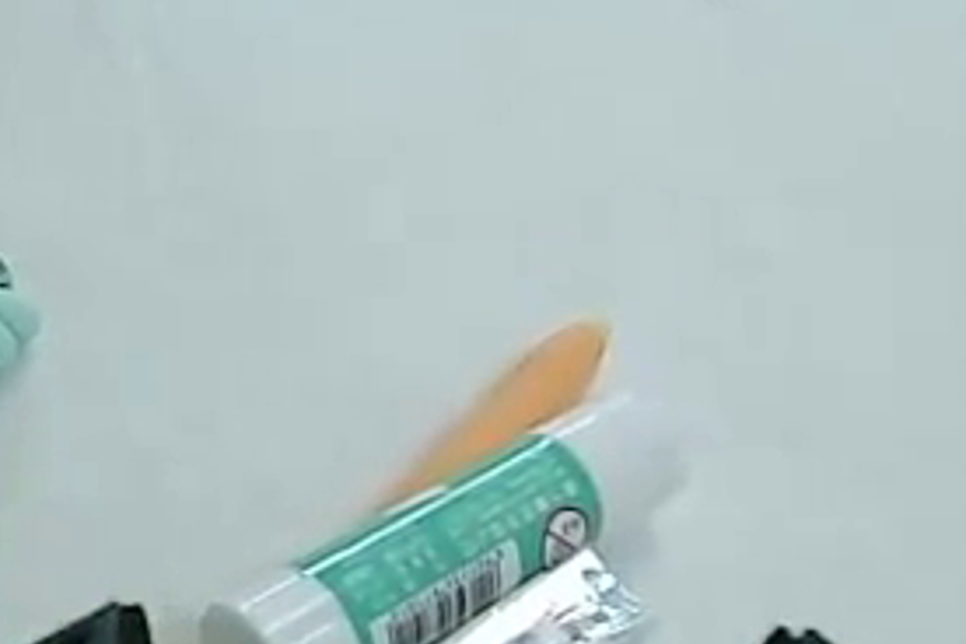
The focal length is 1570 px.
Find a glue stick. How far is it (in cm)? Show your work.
Pixel: (320, 628)
Edges: (406, 503), (473, 614)
Size in pixels = sqrt((473 - 406)**2 + (614 - 503)**2) = 130 px
Real size ~ 1.8 cm
Depth = focal length * real size / size in pixels = 1570 * 1.8 / 130 = 21.7 cm
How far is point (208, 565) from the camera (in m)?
0.24
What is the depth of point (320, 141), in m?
0.31
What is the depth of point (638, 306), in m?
0.28
